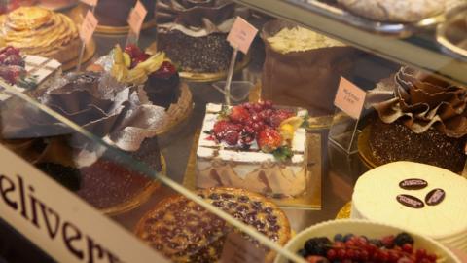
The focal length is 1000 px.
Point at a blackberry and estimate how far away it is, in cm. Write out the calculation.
Pixel: (317, 245)
Edge pixels: (305, 248), (331, 244)
Size in the image = √((331 − 305)² + (248 − 244)²) = 26 px
Physical size ≈ 3.0 cm
Depth = focal length × physical size / size in the image = 1000 × 3.0 / 26 = 115.4 cm
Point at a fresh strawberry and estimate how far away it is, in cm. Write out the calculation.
Pixel: (224, 129)
Edge pixels: (212, 131), (240, 126)
Size in the image = √((240 − 212)² + (131 − 126)²) = 28 px
Physical size ≈ 4.3 cm
Depth = focal length × physical size / size in the image = 1000 × 4.3 / 28 = 153.6 cm
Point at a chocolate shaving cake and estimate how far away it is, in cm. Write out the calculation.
Pixel: (303, 67)
Edge pixels: (262, 33), (335, 93)
Size in the image = √((335 − 262)² + (93 − 33)²) = 94 px
Physical size ≈ 14.9 cm
Depth = focal length × physical size / size in the image = 1000 × 14.9 / 94 = 158.5 cm
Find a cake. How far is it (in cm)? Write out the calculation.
Pixel: (253, 150)
Edge pixels: (198, 142), (306, 157)
Size in the image = √((306 − 198)² + (157 − 142)²) = 109 px
Physical size ≈ 15.8 cm
Depth = focal length × physical size / size in the image = 1000 × 15.8 / 109 = 145.0 cm
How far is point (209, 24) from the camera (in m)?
1.729
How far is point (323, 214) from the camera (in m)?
1.398
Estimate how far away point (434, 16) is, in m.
1.056
